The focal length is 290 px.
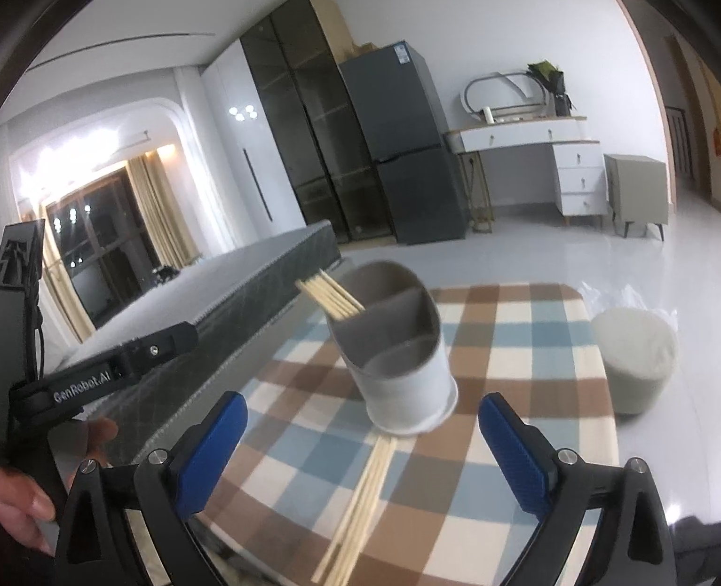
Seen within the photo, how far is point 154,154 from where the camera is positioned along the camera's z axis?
314.5cm

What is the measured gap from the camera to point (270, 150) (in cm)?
222.4

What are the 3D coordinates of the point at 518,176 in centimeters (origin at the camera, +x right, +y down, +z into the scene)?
(121.9, -92.9, 189.6)

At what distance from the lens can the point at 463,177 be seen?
1.90 metres

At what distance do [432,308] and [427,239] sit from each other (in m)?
1.76

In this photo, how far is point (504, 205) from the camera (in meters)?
2.07

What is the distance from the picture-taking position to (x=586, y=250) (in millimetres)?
1214

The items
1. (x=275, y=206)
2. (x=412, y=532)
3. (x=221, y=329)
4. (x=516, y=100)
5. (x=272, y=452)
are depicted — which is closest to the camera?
(x=412, y=532)

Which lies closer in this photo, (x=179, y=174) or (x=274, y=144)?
(x=274, y=144)

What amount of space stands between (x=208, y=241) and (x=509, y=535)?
12.161 feet

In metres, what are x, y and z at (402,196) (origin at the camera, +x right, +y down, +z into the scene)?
(0.281, -0.651, 1.861)

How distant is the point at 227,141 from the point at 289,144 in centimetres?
79.7

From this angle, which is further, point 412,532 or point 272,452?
point 272,452

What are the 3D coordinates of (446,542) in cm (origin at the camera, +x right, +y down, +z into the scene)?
(7.6, 21.9, 17.7)

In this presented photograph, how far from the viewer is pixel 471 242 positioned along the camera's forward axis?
1.76 meters

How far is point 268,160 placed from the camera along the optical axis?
228.0cm

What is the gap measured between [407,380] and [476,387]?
0.14 metres

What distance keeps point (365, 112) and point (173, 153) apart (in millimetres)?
3131

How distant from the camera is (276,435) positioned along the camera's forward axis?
36.6cm

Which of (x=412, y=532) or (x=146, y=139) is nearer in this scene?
(x=412, y=532)

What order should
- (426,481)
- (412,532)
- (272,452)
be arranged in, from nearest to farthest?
(412,532) < (426,481) < (272,452)

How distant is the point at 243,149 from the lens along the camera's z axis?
7.639ft

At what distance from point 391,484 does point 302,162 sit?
2.34 meters
